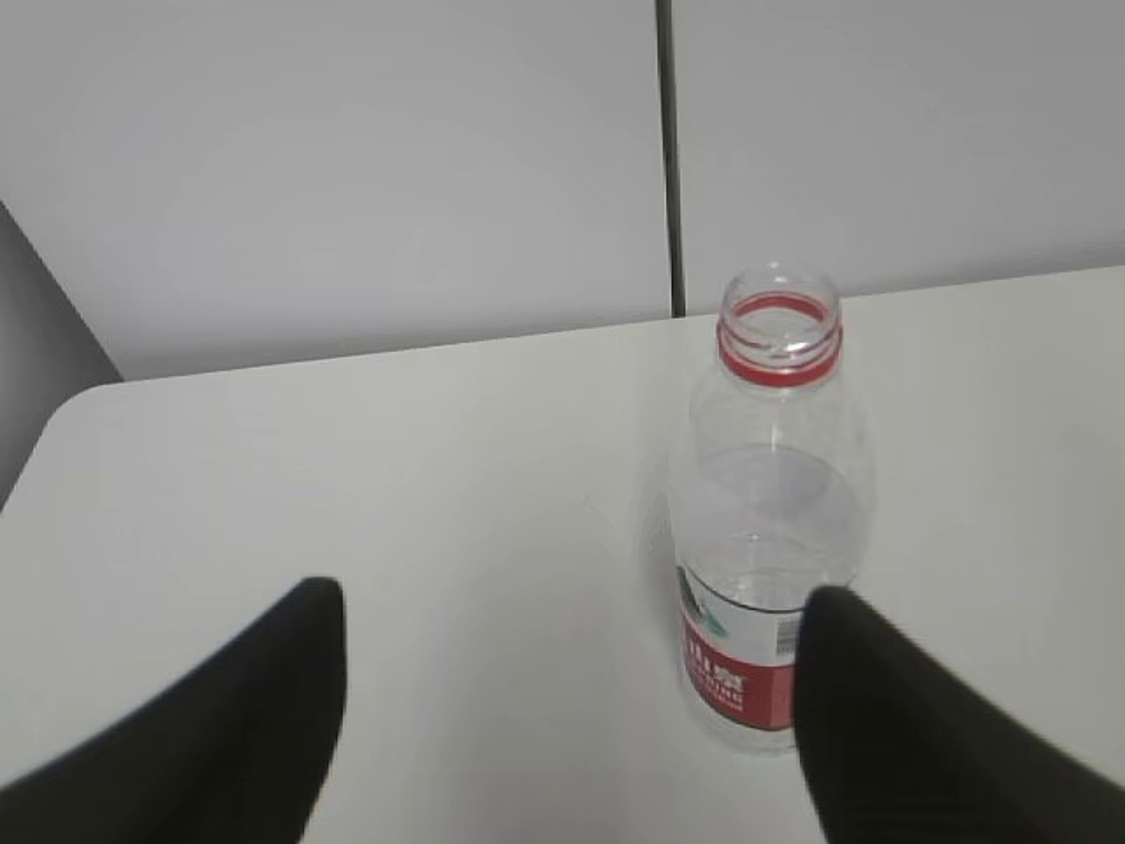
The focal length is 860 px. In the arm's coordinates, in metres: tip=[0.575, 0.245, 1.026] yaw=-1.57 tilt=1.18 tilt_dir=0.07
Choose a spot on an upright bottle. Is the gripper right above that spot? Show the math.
Upright bottle: at (772, 528)
Going straight down, the gripper lands: below the picture
Error right in the picture ~ 0.041 m
Error up in the picture ~ 0.089 m
Picture right, in the arm's axes = (cos(yaw), sin(yaw)) = (cos(-1.57), sin(-1.57)) = (0.001, -1.000)
Picture up, in the arm's axes = (-sin(yaw), cos(yaw)) = (1.000, 0.001)
Move = error right * picture right + error up * picture up = 0.041 * (0.001, -1.000) + 0.089 * (1.000, 0.001) = (0.089, -0.041) m
Goal = tip + move = (0.575, 0.245) + (0.089, -0.041) = (0.664, 0.204) m
Length of the move = sqrt(0.089**2 + (-0.041)**2) = 0.098 m
Lined up (within 0.02 m)? 0.098 >= 0.02, so no
